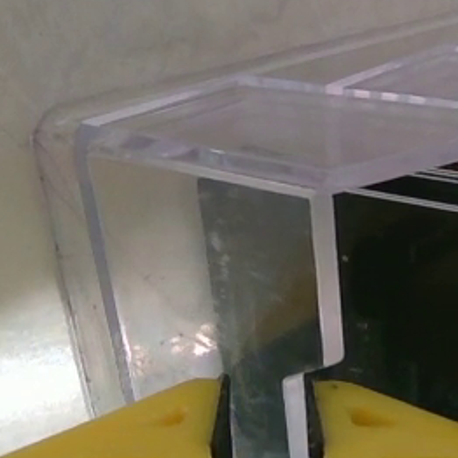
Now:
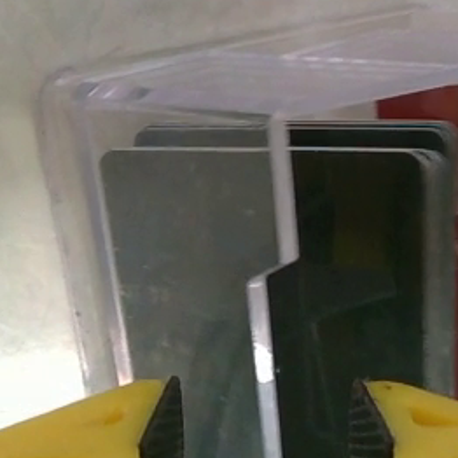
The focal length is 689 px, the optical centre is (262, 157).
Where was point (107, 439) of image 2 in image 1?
on the gripper
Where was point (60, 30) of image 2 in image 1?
[30, 80]
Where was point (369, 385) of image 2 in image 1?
on the gripper
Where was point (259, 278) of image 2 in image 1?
moved
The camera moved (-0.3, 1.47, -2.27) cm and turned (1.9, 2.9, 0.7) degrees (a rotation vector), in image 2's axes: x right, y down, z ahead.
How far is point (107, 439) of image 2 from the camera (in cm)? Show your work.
In image 1: it moves with the camera, so can't triangulate
Depth ≈ 7.2 cm
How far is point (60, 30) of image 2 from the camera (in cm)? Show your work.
In image 1: (30, 80)
Lens distortion: small
Without the rotation = (30, 80) rotated by (-1.9, -2.9, -0.7) degrees = (-10, 105)
Shift in y = 105 - 30 = 75 px
Pixels from centre = 105 - 157 = -52 px
Depth = (focal length × move down - pixels from centre × move ahead) / shift = (689 × 1.47 - (-52) × (-2.27)) / 75 = (1012.83 - 118.04) / 75 = 894.79 / 75 = 11.9 cm
